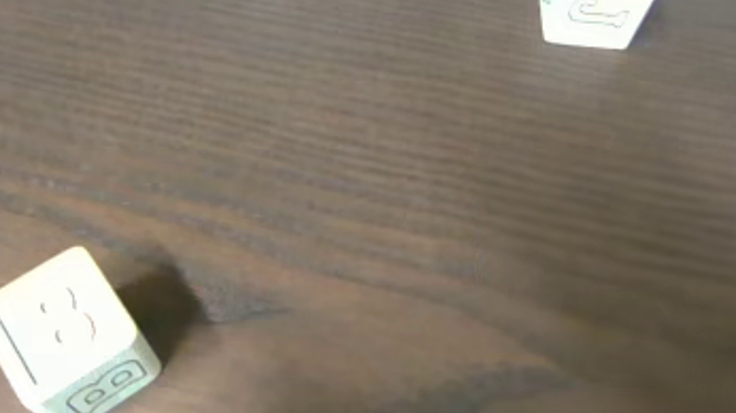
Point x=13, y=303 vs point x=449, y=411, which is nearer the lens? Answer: Point x=13, y=303
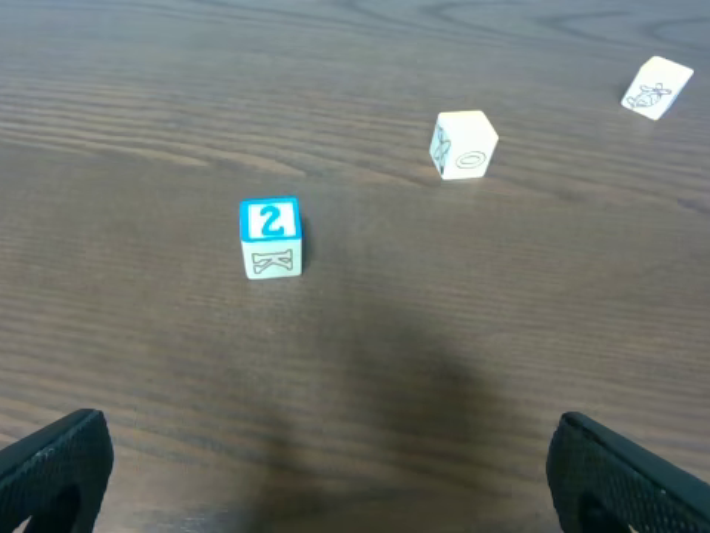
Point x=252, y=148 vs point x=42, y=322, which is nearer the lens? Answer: Point x=42, y=322
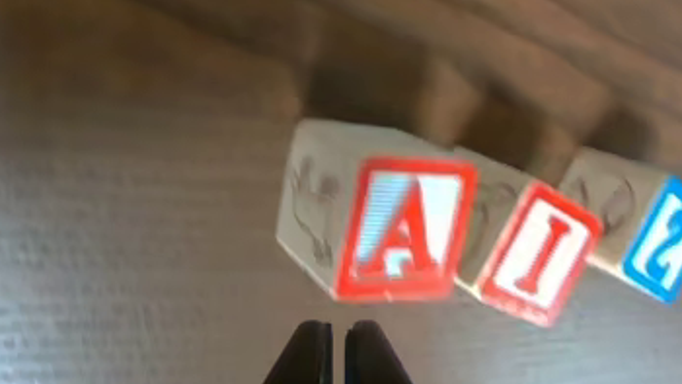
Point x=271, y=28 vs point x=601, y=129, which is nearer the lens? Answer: Point x=271, y=28
